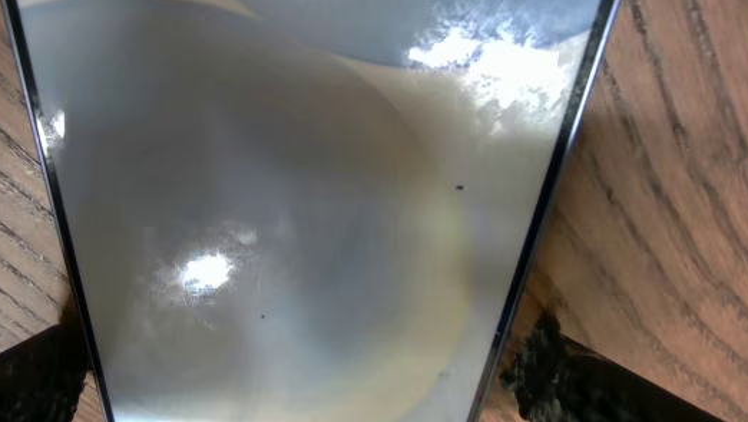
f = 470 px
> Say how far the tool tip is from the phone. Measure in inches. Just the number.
2.2
